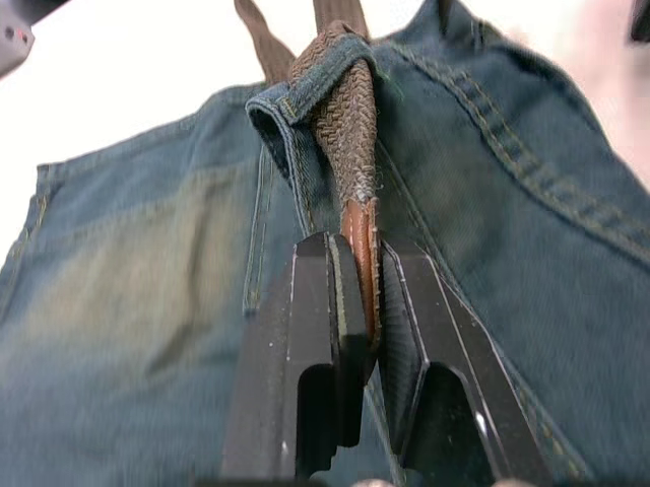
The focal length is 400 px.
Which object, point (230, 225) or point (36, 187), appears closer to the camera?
point (230, 225)

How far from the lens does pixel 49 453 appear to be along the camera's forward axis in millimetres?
188

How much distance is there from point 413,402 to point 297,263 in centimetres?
3.0

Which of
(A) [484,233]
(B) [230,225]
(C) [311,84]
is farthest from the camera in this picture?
(B) [230,225]

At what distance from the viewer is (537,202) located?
0.534ft

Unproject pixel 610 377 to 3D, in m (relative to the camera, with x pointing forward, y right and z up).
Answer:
(0.123, 0.090, -0.042)

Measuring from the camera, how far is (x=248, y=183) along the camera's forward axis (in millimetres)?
222

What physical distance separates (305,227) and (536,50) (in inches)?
6.80

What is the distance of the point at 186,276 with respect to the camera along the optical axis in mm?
207

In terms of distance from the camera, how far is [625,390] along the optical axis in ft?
0.39

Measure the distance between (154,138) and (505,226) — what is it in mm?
245

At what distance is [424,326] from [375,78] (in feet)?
0.30

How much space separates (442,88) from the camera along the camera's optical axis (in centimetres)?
20.4

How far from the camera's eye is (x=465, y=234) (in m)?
0.16

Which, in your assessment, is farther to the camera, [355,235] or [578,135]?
[578,135]

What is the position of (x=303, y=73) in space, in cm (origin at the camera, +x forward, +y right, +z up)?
(12.7, -0.6, 5.3)

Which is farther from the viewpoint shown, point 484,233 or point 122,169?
point 122,169

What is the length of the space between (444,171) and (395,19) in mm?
131

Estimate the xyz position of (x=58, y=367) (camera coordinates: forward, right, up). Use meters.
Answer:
(0.220, -0.146, -0.070)

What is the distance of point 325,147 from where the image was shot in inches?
4.72

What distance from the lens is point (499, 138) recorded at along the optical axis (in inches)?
7.20

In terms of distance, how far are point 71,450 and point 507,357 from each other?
0.19 meters

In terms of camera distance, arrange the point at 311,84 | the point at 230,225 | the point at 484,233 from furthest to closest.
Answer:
the point at 230,225 > the point at 484,233 > the point at 311,84
